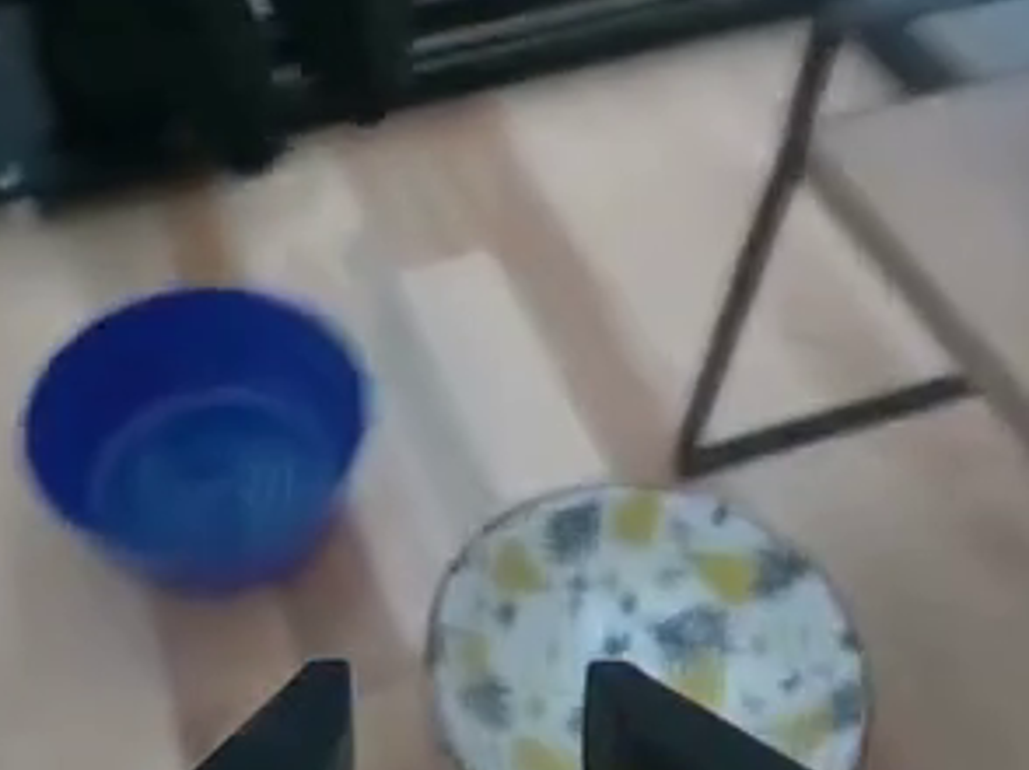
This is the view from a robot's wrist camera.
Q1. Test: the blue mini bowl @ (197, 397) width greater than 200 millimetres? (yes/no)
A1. No.

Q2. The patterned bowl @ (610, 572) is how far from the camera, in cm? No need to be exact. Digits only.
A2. 36

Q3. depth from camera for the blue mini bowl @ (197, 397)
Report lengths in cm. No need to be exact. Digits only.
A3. 44

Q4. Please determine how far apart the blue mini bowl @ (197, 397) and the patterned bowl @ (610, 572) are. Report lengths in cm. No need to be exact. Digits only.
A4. 17

